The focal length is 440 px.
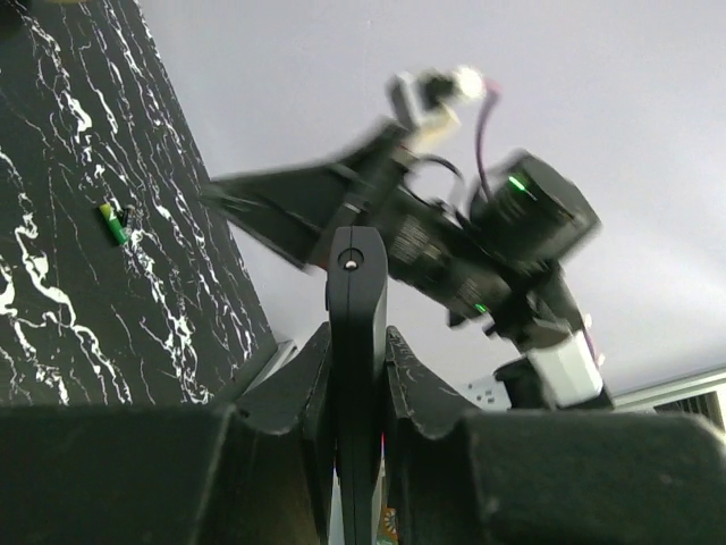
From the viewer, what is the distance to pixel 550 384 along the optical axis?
1.524 ft

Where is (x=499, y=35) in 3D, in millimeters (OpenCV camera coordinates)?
(217, -388, 706)

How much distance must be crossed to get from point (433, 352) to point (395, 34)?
565mm

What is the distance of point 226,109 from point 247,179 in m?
0.595

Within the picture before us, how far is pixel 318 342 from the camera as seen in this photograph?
0.127 metres

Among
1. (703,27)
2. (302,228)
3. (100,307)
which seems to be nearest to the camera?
(302,228)

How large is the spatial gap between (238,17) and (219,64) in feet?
0.270

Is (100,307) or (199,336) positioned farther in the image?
(199,336)

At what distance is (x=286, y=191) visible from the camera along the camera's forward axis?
0.851ft

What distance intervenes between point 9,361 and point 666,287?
905 millimetres

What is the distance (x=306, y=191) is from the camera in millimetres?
261

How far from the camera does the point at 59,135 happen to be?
427 mm

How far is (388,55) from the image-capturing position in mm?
731

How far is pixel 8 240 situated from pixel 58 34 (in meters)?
0.276

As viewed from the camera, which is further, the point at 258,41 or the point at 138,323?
the point at 258,41

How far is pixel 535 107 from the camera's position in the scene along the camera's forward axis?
0.723 m

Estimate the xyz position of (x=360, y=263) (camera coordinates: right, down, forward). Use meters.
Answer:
(-0.001, -0.003, 0.100)

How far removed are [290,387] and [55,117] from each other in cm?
47.8

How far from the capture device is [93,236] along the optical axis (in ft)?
1.403

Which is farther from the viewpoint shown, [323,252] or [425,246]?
[425,246]

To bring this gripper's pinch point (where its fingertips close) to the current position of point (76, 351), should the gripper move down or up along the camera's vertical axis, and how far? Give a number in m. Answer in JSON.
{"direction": "down", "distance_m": 0.043}

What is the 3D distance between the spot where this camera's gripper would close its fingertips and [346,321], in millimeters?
57

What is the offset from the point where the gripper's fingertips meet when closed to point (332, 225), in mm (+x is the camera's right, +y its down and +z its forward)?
(-17, -50, 113)

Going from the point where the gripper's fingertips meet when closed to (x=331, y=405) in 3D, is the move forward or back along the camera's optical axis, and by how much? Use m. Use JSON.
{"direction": "back", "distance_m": 0.045}

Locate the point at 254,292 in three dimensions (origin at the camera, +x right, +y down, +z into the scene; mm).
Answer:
(-188, 27, 757)

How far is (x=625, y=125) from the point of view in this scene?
71.4cm

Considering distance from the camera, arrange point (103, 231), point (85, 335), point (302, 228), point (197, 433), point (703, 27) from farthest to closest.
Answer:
point (703, 27), point (103, 231), point (85, 335), point (302, 228), point (197, 433)
